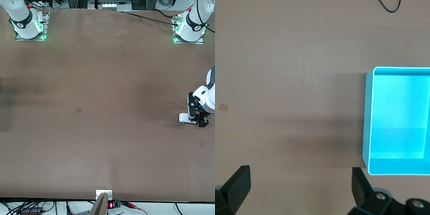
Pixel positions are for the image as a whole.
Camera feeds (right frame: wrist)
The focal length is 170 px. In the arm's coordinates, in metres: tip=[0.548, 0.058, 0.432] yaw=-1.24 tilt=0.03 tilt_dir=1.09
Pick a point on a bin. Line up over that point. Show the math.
Bin: pixel (367, 117)
Spot straight below the gripper: (312, 113)
Gap right in the picture: about 0.175 m
Gap up in the picture: about -0.007 m
Picture right, in the arm's axes = (cos(yaw), sin(yaw)) = (cos(-1.24), sin(-1.24)) = (0.325, -0.946)
Picture up, in the arm's axes = (-sin(yaw), cos(yaw)) = (0.946, 0.325)
Move = gap right * picture right + gap up * picture up = 0.175 * (0.325, -0.946) + (-0.007) * (0.946, 0.325) = (0.050, -0.168) m
Goal = tip + move = (0.548, 0.058) + (0.050, -0.168) = (0.598, -0.110) m
Length of the move = sqrt(0.050^2 + (-0.168)^2) = 0.175 m
Lined up already (within 0.02 m)? 0.175 >= 0.02, so no
